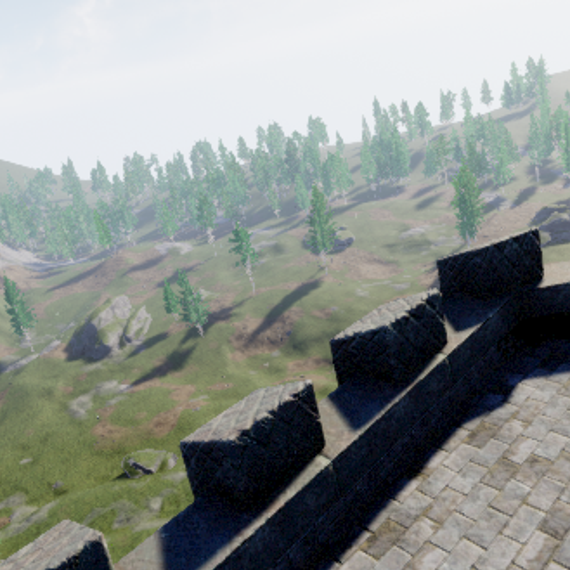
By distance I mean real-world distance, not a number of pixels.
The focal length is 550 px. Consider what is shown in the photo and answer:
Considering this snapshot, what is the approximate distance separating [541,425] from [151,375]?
69.8 m

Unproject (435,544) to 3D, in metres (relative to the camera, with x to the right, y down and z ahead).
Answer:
(1.71, 2.94, 7.03)

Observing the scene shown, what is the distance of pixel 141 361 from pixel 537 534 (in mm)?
74952

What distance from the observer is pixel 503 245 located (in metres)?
9.83

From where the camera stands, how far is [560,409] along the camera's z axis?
871cm

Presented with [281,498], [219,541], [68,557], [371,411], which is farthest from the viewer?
[371,411]

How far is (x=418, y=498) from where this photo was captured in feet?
25.2

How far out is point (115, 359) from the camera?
79.6m

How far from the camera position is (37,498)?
54.1m

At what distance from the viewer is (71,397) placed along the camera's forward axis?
7309 centimetres

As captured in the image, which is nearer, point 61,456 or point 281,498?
point 281,498

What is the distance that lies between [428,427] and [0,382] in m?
84.0

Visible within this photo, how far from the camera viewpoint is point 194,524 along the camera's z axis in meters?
6.50

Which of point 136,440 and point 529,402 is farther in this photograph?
point 136,440

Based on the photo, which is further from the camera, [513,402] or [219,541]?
[513,402]

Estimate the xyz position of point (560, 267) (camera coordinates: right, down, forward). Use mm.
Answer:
(5055, -402, 10642)

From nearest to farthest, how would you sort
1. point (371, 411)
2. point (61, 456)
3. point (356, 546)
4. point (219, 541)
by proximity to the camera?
point (219, 541) → point (356, 546) → point (371, 411) → point (61, 456)

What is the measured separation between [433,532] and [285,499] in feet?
6.38

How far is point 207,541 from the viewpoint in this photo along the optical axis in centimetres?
624

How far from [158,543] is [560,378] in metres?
6.63

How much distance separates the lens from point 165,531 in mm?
6489

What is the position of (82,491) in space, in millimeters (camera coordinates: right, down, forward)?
(-18554, 18230, 52172)

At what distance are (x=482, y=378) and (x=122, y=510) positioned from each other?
4359 centimetres
